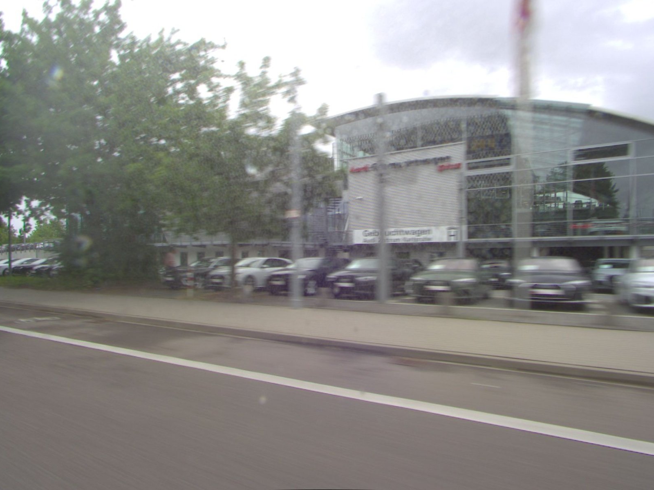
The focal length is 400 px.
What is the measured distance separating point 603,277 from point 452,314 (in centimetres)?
1409

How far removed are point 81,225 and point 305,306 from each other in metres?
14.9

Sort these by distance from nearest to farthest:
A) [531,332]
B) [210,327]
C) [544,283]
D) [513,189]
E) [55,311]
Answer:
[531,332]
[210,327]
[544,283]
[55,311]
[513,189]

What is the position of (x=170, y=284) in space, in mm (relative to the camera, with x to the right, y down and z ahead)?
(-6674, 1607, 17011)

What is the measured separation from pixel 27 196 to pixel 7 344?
14278mm

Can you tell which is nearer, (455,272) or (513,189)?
(455,272)

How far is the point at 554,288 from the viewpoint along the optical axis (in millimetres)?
10011

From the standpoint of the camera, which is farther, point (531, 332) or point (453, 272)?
point (453, 272)

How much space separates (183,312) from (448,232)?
20158mm

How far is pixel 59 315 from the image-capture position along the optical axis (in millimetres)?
10708

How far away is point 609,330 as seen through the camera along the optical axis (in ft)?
23.1

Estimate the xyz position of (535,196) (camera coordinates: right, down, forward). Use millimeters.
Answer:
(12844, -2872, 24953)

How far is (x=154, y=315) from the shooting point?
9690 millimetres

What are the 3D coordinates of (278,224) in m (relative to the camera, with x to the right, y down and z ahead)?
(-1.69, -0.67, 13.84)

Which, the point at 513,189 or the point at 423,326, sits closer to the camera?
the point at 423,326

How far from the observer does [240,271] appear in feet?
51.1

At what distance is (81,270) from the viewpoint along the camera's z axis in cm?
1738

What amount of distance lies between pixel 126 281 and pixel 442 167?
20.7m

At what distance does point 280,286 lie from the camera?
560 inches

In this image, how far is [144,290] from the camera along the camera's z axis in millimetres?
16210

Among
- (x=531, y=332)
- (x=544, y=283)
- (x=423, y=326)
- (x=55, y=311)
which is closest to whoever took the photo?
(x=531, y=332)

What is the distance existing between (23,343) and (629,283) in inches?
542

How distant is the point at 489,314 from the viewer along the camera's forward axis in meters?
9.17
